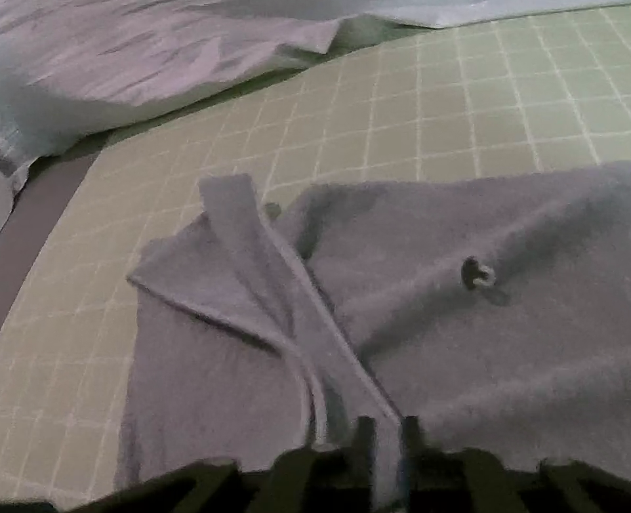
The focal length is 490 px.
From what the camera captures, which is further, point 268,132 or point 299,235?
point 268,132

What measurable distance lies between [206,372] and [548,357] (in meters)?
0.177

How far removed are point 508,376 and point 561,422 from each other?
3.2 centimetres

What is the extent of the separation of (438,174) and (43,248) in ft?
1.345

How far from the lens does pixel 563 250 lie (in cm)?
21.5

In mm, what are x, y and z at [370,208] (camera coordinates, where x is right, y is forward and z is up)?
(32, 280, 28)

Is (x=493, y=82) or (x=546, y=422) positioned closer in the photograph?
(x=546, y=422)

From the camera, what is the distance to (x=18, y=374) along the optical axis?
0.350m

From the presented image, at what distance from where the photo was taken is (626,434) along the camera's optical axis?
0.155m

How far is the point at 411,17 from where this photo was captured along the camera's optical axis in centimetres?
44.4

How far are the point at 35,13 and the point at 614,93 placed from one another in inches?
24.05

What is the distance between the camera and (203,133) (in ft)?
1.545

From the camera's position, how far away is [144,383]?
0.918 ft

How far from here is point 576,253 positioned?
21.2 centimetres

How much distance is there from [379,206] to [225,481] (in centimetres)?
21.8

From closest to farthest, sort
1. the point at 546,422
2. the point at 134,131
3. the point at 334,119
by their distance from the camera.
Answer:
1. the point at 546,422
2. the point at 334,119
3. the point at 134,131

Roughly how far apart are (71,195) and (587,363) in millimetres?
540

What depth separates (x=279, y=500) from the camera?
7.0 centimetres

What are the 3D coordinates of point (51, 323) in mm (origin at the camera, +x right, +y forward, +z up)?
(-229, 373, -50)

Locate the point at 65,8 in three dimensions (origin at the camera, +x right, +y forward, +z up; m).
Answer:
(-0.306, 0.470, 0.296)

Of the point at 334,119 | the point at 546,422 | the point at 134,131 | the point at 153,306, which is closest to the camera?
the point at 546,422

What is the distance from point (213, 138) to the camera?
0.453 meters

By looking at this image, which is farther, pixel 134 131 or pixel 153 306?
pixel 134 131
